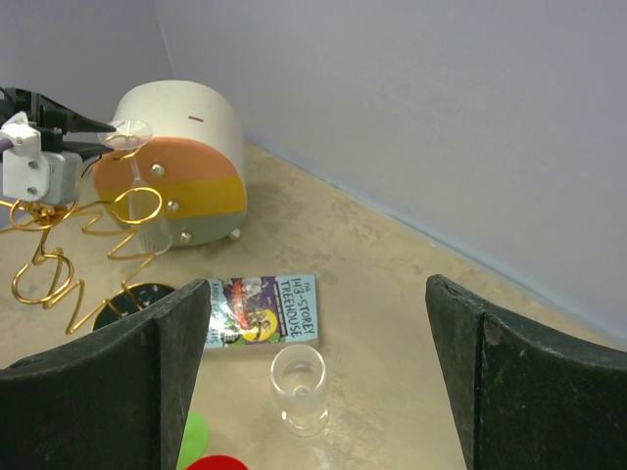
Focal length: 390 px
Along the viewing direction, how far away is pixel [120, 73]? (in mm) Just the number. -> 860
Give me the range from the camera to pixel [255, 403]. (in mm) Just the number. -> 562
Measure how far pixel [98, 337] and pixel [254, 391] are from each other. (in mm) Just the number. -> 525
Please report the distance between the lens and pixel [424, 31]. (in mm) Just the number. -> 536
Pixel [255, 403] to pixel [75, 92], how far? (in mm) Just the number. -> 741
